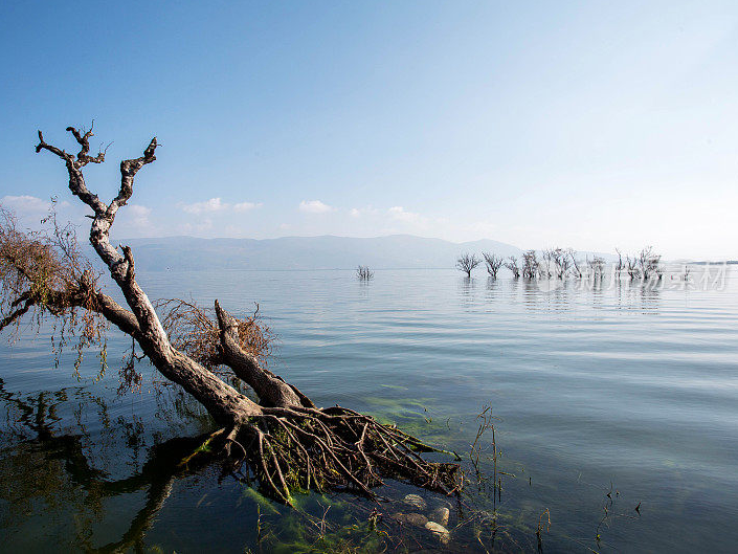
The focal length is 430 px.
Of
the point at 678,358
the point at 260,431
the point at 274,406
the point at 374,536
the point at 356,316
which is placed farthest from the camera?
the point at 356,316

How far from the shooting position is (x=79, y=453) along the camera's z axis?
898 cm

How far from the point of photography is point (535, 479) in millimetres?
8295

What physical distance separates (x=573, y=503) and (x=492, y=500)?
135cm

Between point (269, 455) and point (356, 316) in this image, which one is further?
point (356, 316)

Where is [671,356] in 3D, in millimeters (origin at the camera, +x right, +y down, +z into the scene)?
(12856, 3409, 18893)

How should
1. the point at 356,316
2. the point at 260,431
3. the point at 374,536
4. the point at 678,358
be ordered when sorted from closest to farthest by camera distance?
the point at 374,536
the point at 260,431
the point at 678,358
the point at 356,316

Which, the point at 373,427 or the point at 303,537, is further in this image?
the point at 373,427

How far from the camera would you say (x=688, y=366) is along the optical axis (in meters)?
17.2

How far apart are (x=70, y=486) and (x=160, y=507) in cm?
204

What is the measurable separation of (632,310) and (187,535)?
38210mm

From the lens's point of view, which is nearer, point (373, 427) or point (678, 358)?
point (373, 427)

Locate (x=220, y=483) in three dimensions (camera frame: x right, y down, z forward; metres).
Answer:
(-2.78, 3.85, 7.87)

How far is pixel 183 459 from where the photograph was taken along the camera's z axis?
26.9 feet

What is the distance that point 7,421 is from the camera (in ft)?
35.9

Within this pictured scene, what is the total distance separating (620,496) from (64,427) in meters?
12.5

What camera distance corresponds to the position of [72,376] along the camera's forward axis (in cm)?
1576

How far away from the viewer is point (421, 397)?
13.6 meters

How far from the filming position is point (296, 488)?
7559 millimetres

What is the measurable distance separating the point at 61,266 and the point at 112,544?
591cm

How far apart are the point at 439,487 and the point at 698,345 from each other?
66.3 ft

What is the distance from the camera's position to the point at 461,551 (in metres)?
6.04

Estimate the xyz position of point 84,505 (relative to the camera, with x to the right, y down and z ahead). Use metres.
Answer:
(-4.79, 3.84, 6.98)
